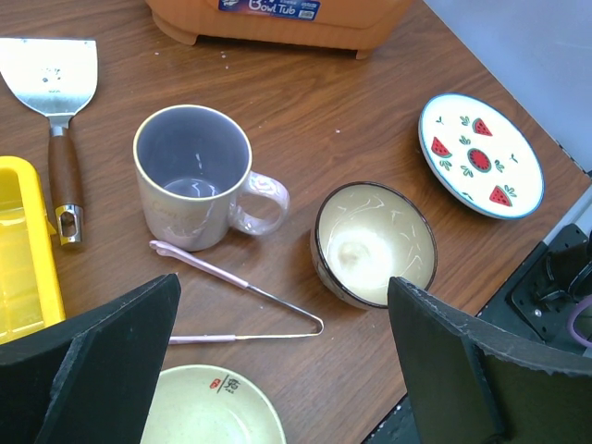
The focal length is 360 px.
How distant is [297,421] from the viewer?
32.2 centimetres

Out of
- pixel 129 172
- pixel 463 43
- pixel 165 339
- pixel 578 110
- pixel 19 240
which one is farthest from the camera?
pixel 463 43

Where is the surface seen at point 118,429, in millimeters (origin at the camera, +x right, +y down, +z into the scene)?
(-51, 56, 98)

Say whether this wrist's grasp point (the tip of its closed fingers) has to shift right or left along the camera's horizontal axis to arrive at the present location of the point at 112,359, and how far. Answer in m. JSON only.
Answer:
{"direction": "left", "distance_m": 0.042}

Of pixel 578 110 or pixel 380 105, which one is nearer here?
pixel 380 105

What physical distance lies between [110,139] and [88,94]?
0.175 feet

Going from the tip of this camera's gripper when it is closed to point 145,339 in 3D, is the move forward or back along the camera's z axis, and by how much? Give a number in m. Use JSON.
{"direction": "back", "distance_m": 0.034}

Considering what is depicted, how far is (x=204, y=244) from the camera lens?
34.6 cm

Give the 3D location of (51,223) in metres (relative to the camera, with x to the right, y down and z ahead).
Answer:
(-0.227, -0.001, 0.323)

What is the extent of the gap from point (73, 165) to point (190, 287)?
15.9 centimetres

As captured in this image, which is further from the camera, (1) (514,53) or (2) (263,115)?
(1) (514,53)

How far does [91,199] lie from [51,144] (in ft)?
0.200

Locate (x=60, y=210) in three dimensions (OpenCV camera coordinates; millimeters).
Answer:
(-211, -13, 312)

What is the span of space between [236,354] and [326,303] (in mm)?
103

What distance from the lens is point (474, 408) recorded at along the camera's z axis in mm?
77

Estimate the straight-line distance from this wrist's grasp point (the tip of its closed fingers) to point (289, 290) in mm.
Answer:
224

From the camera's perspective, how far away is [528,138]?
601 millimetres

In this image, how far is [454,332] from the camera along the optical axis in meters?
0.088

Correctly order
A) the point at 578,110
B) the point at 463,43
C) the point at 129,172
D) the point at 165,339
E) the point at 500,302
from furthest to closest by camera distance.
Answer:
the point at 463,43 > the point at 578,110 > the point at 500,302 > the point at 129,172 > the point at 165,339

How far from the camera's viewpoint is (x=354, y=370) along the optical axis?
1.167 ft

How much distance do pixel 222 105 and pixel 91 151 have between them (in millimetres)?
155

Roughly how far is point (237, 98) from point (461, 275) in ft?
1.158

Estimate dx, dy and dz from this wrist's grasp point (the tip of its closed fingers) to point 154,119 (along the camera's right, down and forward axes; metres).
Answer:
(-0.103, -0.104, 0.123)

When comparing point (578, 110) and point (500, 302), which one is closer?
point (500, 302)

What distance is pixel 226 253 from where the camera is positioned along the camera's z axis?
363 millimetres

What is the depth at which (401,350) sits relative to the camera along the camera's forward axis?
0.128m

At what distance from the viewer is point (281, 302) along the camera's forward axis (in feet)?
1.163
